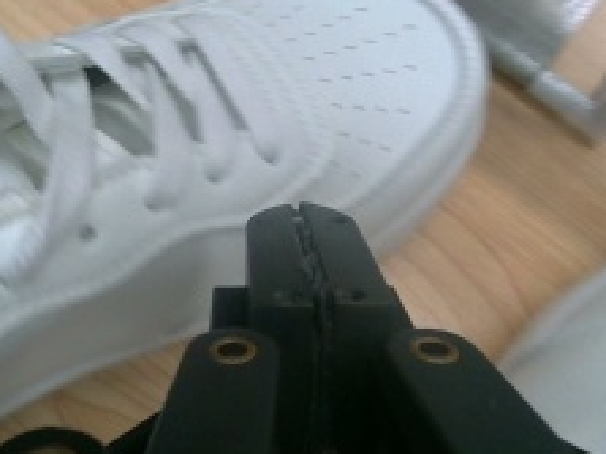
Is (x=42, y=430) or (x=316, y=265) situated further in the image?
(x=316, y=265)

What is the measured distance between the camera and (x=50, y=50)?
123 millimetres

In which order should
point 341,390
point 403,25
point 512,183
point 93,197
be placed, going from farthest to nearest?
point 512,183
point 403,25
point 93,197
point 341,390

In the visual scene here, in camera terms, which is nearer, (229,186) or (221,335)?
(221,335)

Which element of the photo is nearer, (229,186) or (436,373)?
(436,373)

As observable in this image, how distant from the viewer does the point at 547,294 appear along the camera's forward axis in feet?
0.709

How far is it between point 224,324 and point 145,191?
41mm

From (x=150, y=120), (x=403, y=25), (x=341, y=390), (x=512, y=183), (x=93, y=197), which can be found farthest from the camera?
(x=512, y=183)

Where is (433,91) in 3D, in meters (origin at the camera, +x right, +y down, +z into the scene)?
(0.036, -0.038, 0.169)

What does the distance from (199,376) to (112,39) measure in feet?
0.313

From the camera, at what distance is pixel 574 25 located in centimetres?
26.0

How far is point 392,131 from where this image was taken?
162 mm

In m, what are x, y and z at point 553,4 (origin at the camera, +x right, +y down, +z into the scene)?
(0.106, -0.096, 0.262)

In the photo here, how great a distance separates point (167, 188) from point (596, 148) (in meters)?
0.190

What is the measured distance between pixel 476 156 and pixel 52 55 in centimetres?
16.2

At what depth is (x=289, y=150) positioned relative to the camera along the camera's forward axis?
13.7 centimetres

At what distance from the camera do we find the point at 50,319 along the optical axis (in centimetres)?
10.5

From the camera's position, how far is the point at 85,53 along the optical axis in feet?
0.411

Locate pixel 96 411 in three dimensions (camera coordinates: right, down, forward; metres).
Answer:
(-0.063, 0.056, 0.174)

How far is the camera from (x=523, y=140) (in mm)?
238

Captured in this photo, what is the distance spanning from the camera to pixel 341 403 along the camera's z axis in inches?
3.14

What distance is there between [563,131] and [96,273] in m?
0.200

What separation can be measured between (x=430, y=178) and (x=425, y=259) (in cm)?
4.6
